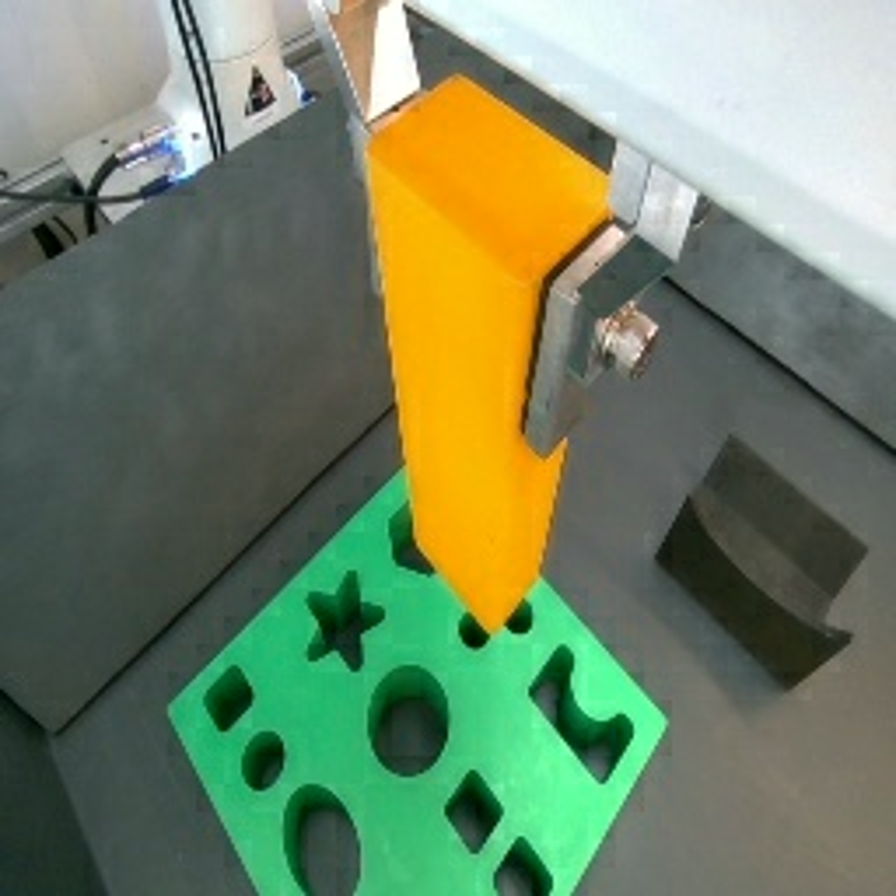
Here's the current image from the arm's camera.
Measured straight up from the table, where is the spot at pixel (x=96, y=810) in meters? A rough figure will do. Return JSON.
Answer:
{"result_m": 0.00}
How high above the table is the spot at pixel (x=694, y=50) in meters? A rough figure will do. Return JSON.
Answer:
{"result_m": 0.37}
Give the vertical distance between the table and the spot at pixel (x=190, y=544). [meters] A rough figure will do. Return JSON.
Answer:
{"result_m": 0.03}
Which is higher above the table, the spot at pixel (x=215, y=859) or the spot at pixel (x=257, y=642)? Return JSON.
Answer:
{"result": "spot at pixel (x=257, y=642)"}
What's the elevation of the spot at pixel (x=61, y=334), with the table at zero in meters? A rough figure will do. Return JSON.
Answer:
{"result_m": 0.14}
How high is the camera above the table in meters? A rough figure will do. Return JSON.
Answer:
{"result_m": 0.41}
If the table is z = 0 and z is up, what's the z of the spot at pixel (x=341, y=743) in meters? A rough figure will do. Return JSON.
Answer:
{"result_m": 0.05}
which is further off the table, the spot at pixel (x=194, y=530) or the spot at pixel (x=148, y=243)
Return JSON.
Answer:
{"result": "spot at pixel (x=148, y=243)"}
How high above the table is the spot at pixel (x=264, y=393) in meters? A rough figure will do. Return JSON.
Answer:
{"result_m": 0.06}
